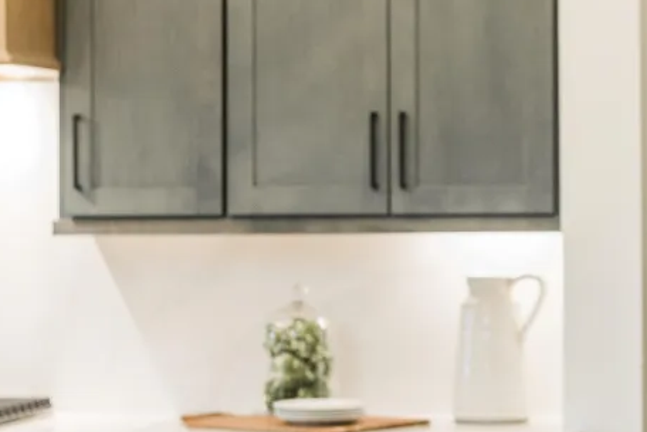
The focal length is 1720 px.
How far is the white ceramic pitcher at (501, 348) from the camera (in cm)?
366.0
